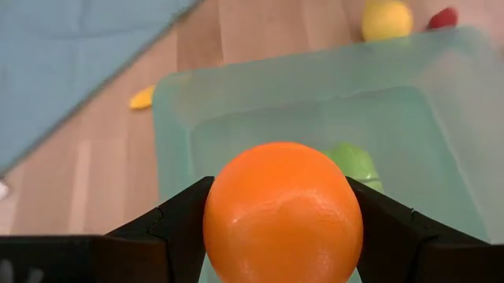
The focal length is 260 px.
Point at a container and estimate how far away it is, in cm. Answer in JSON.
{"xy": [399, 97], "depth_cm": 24.8}
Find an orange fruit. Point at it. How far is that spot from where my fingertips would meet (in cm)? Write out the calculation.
Where the fingertips would meet: pixel (277, 188), depth: about 11.0 cm
Orange fruit: pixel (282, 219), depth: about 6.8 cm
Forward = object depth - fingertip depth = 6.8 - 11.0 = -4.2 cm
Right of the fingertips: about -0.3 cm
Down from the fingertips: about 0.1 cm
Distance = sqrt(forward^2 + right^2 + down^2) = sqrt((-4.2)^2 + (-0.3)^2 + 0.1^2) = 4.2 cm
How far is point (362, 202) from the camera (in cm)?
8.3
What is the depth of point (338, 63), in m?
0.205
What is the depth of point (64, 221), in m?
0.212
